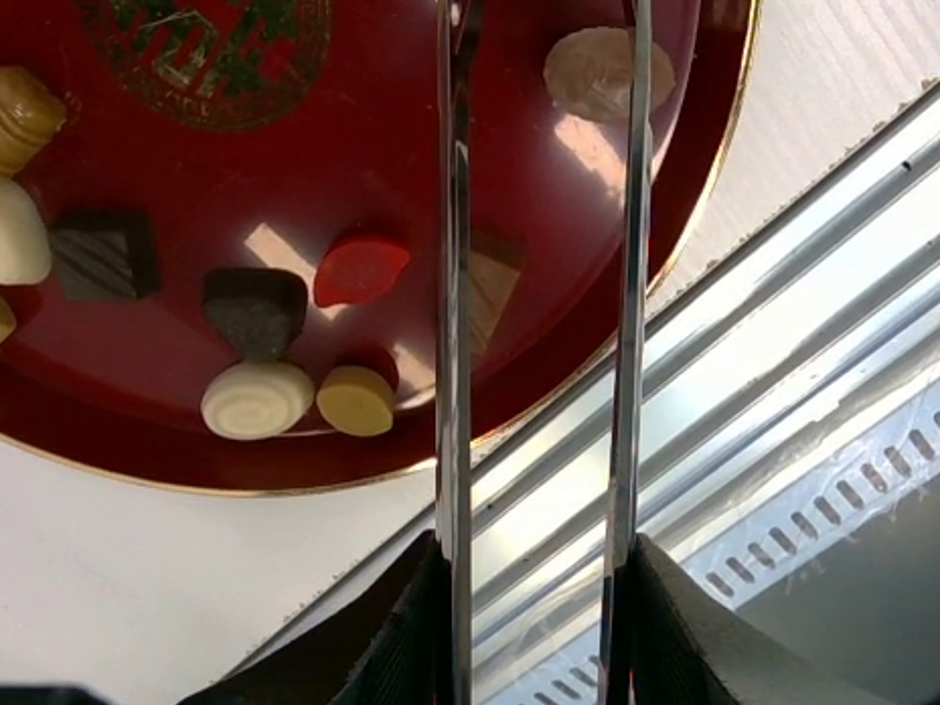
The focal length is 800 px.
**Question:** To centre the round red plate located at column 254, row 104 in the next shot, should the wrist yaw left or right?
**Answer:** left

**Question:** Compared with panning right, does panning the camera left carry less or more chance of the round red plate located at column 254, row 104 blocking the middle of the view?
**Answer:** more

